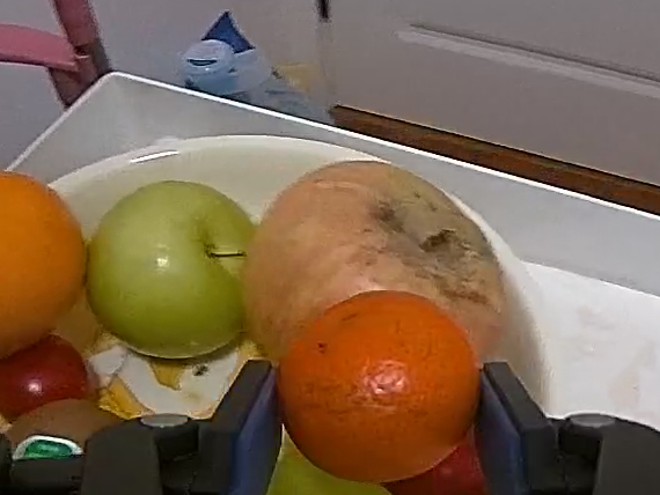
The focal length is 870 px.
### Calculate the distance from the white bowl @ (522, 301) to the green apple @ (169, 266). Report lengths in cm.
10.1 cm

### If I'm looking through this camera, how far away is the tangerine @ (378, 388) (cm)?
12.2 cm

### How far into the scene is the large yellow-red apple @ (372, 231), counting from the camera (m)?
0.214 m

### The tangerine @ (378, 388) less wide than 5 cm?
Yep

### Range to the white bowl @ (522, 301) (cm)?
24.5 cm

